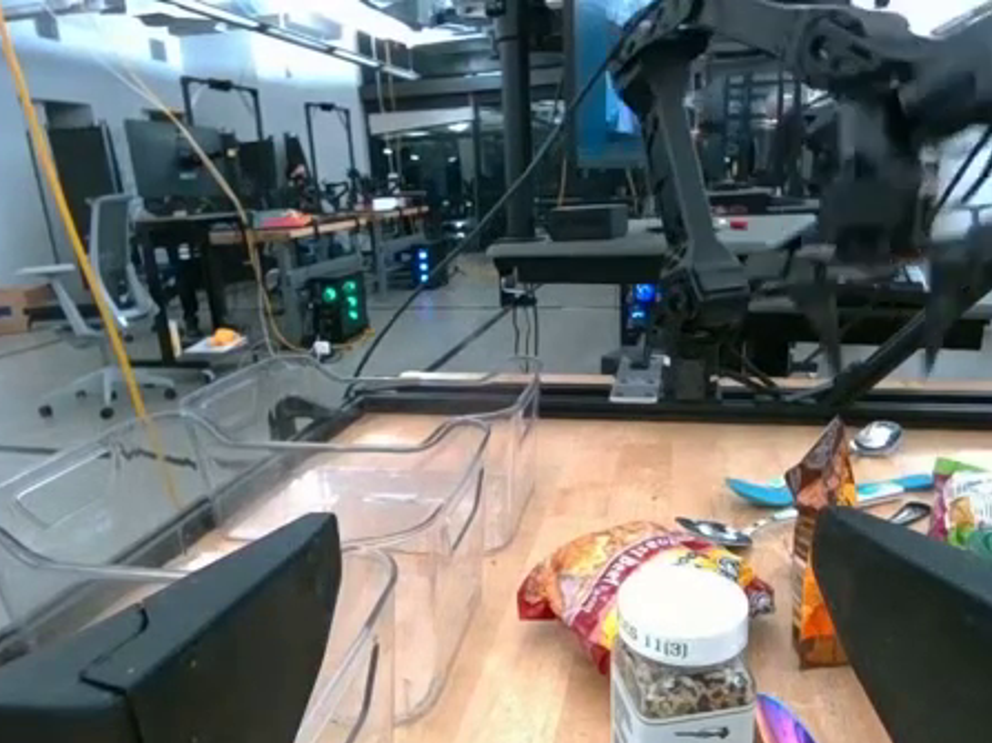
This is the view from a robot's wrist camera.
Input: Would shifting the gripper slightly leftward, as seen by the camera, bring it nearer to the white-lidded jar?
Output: no
Input: Would a gripper nudging the white-lidded jar straight to the image's closest side edge push it right or left?
Output: right
Input: Suppose a lens blur is added that grows stronger with distance from the camera. Which of the packet seen at (571, 584) or the white-lidded jar would be more blurred?
Output: the packet
Input: In the OpenGL convention, where the camera looks down the negative z axis, which object has a z value nearer to zero, the packet seen at (571, 584) or the white-lidded jar?
Output: the white-lidded jar
